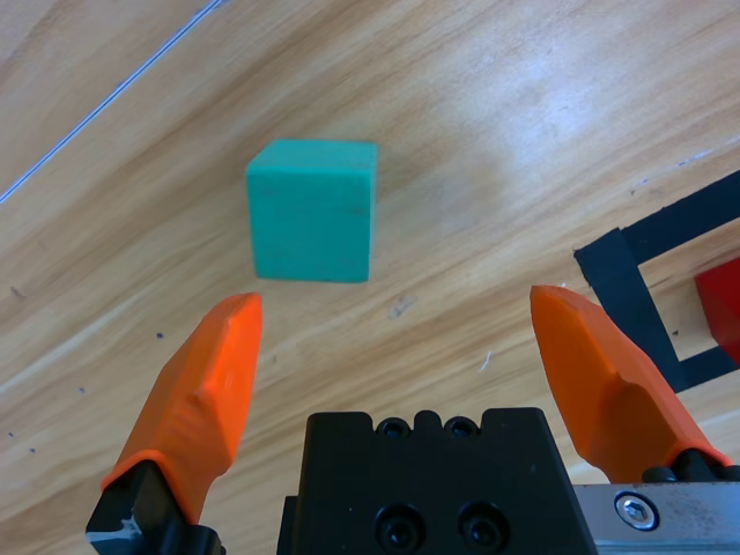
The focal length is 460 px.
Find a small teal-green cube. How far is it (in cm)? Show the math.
Position in the image: (309, 187)
Edges: (250, 208), (373, 212)
Size in pixels = √((373 − 250)² + (212 − 208)²) = 123 px
Real size ≈ 4.0 cm
Depth = focal length × real size ÷ size in pixels = 460 × 4.0 ÷ 123 = 15.0 cm
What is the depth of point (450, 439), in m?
0.073
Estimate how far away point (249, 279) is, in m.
0.208
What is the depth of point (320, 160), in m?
0.150
